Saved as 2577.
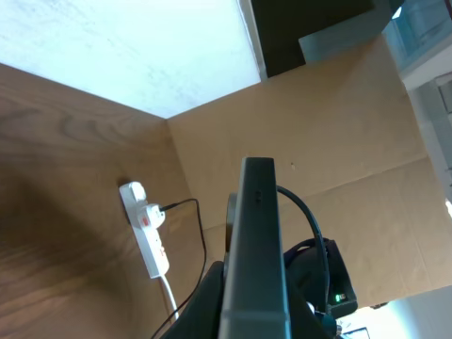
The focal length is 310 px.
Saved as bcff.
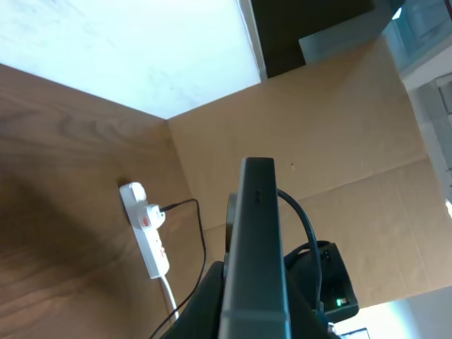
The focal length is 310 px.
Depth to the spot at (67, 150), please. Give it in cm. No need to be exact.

Approximately 54 cm.

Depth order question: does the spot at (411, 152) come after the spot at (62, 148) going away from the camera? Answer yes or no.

Yes.

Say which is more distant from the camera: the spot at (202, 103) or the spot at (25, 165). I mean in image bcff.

The spot at (202, 103).

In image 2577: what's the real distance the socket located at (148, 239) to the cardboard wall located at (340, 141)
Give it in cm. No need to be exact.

Approximately 66 cm.

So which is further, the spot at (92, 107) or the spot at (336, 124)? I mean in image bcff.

The spot at (336, 124).

